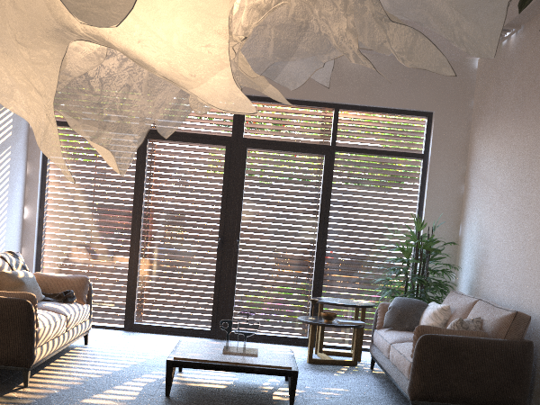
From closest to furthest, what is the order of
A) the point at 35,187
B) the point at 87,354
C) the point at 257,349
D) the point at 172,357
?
1. the point at 172,357
2. the point at 257,349
3. the point at 87,354
4. the point at 35,187

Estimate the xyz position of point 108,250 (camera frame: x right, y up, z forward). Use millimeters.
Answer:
(-1944, -579, 9577)

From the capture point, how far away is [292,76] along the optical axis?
1.51m

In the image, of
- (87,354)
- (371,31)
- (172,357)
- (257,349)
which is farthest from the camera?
(87,354)

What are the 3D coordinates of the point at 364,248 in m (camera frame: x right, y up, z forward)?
(1.15, -0.56, 9.63)

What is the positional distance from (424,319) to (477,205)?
1.78 m

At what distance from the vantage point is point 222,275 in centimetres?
952

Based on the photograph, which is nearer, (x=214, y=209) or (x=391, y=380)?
(x=391, y=380)

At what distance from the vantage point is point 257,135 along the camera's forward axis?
9647 mm

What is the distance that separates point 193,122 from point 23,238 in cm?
243

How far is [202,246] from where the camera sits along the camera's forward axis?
9600 mm

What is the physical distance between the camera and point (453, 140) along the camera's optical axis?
951cm

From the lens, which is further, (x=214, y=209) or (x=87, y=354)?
(x=214, y=209)

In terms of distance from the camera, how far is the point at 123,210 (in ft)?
31.5

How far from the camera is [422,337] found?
20.0 ft

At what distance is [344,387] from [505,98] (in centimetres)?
340

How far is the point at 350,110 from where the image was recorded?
962 centimetres

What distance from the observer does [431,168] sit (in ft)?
31.1

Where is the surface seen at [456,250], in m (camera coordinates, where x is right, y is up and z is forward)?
(2.22, -0.57, 9.47)

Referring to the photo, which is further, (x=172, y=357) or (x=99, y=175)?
(x=99, y=175)

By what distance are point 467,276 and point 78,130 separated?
8.15 meters

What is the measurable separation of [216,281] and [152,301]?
0.82m

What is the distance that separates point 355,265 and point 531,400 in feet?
11.3
